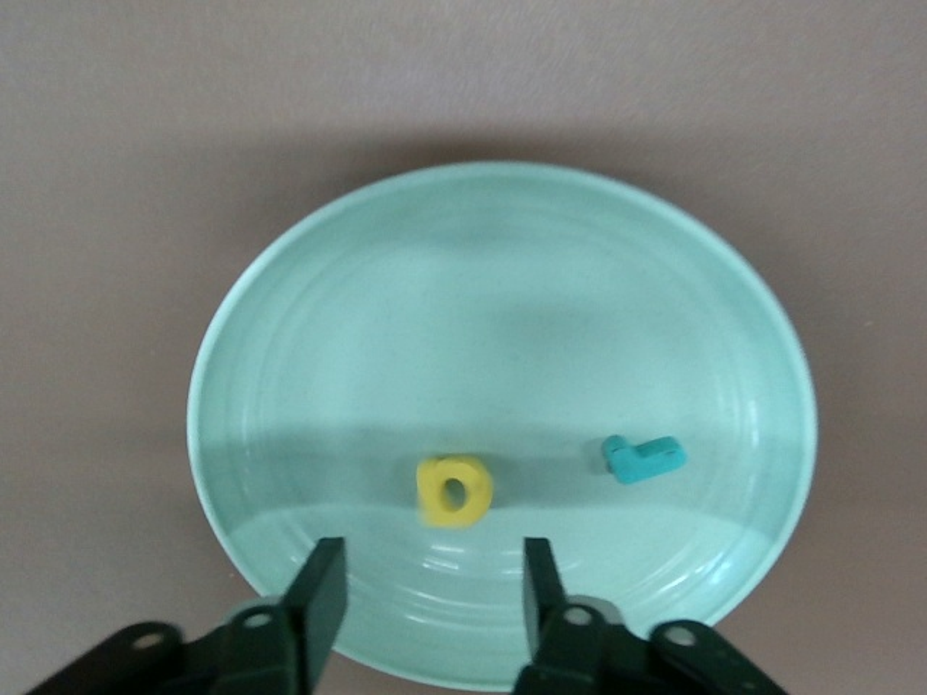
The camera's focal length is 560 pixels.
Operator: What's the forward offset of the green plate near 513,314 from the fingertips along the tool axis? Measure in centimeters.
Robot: 2.2 cm.
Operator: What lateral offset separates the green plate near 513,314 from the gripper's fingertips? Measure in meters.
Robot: 0.025 m right.
